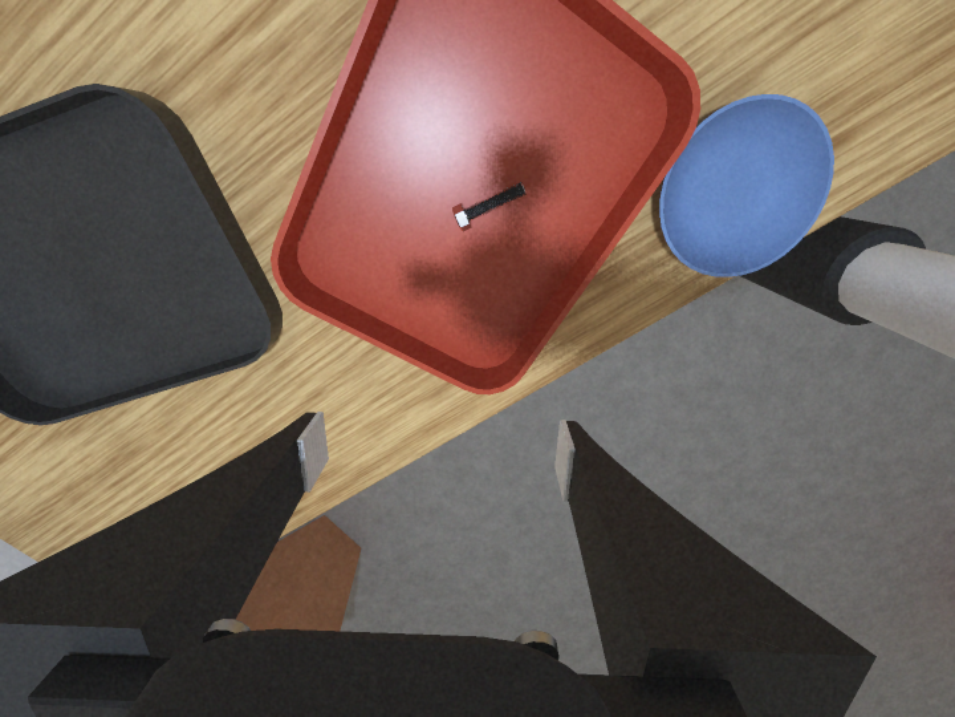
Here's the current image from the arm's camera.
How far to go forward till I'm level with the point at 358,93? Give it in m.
0.284 meters
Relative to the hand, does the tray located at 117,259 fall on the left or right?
left
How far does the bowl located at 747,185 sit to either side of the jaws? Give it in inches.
right by 9.1 inches
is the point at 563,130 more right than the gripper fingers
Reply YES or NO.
YES
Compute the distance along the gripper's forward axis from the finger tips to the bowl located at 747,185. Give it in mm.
302 millimeters
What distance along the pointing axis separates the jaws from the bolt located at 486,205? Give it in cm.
28.0 centimeters
